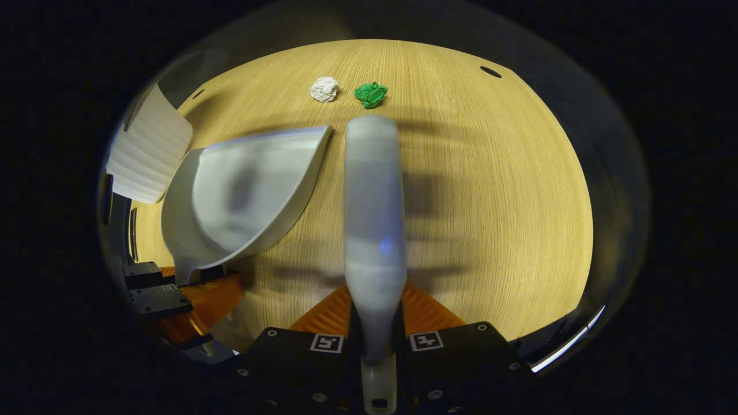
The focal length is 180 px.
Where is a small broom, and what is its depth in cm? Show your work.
Location: (373, 218)
Opposite edges: (345, 266), (406, 264)
Apparent size = √((406 − 345)² + (266 − 264)²) = 61 px
Physical size ≈ 3.6 cm
Distance from the camera = focal length × physical size ÷ apparent size = 180 × 3.6 ÷ 61 = 10.6 cm
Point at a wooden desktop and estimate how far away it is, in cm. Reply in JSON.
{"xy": [490, 190], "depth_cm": 16.1}
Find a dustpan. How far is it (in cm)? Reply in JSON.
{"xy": [242, 190], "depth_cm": 17.6}
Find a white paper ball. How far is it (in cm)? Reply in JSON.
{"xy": [324, 89], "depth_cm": 17.5}
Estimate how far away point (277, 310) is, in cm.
14.3
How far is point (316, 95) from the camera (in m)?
0.184
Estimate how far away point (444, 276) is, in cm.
14.4
